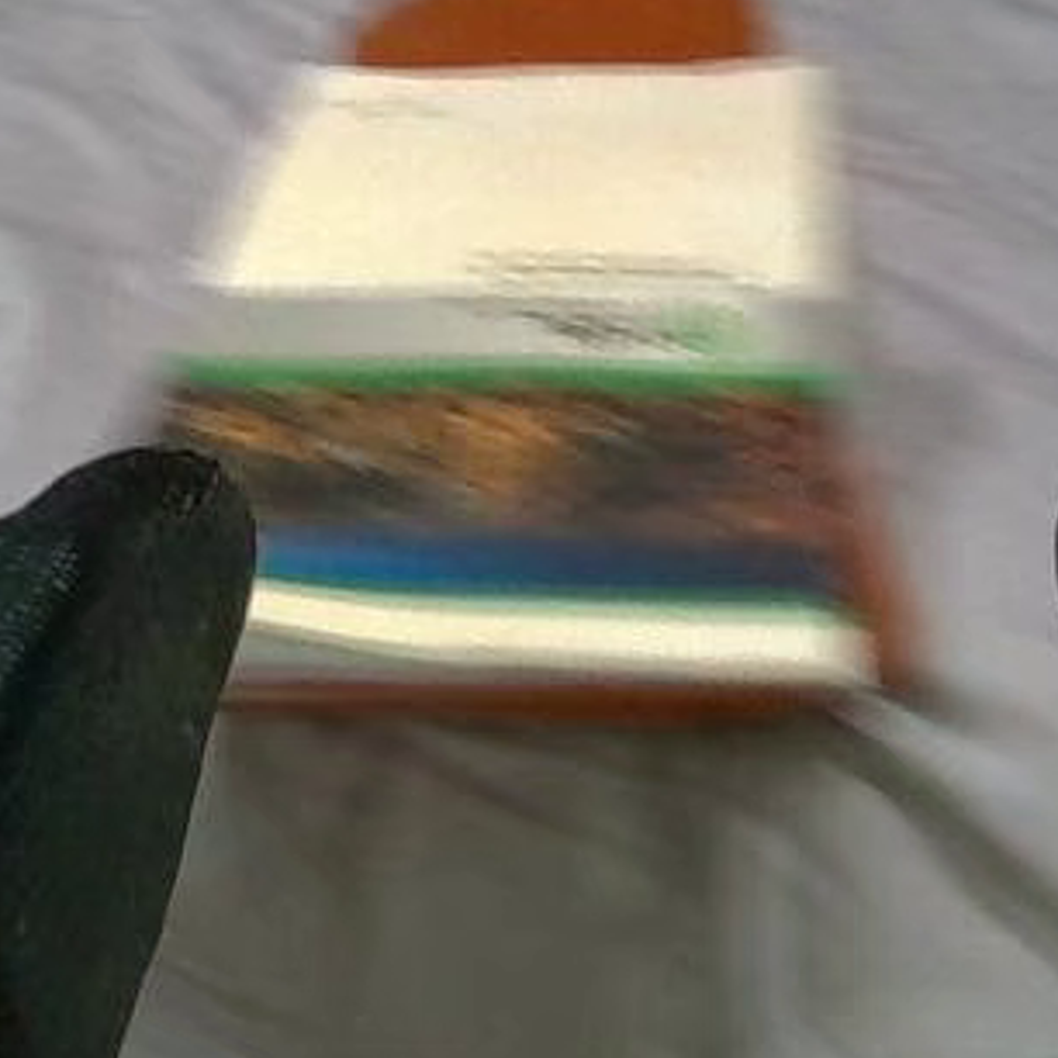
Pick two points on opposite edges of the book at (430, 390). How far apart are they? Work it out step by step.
Physical span ≈ 19.3 cm
Endpoints: (170, 395), (844, 384)
Apparent span = √((844 - 170)² + (395 - 384)²) = 674 px
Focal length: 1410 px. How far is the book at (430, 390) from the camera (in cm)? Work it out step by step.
Depth = focal length · physical span / apparent span = 1410 · 19.3 / 674 = 40.4 cm
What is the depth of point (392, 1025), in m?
0.421
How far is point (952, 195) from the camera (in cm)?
69.0
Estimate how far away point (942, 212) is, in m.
0.674
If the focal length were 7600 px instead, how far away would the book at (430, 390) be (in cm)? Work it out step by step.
Depth = focal length · physical span / apparent span = 7600 · 19.3 / 674 = 217.6 cm
